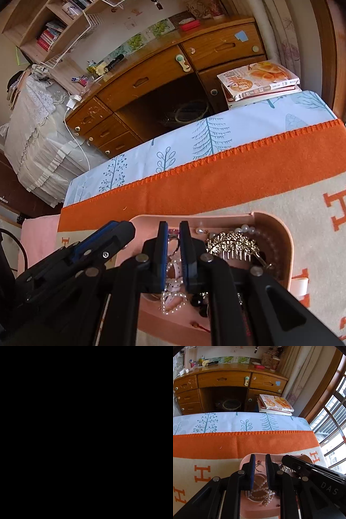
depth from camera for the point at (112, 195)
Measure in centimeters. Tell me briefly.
Depth: 29.1 cm.
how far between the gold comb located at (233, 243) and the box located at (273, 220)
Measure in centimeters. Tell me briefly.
Somewhere around 4.3 cm.
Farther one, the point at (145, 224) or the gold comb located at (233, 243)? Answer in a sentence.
The point at (145, 224) sits farther back.
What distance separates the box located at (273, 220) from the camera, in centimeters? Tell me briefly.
About 10.4 cm.
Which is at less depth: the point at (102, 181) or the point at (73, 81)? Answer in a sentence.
The point at (102, 181) sits closer.
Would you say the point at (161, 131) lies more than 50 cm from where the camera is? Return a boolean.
True
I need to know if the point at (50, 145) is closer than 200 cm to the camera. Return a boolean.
True
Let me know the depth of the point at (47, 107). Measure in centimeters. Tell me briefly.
About 82.4 cm from the camera.
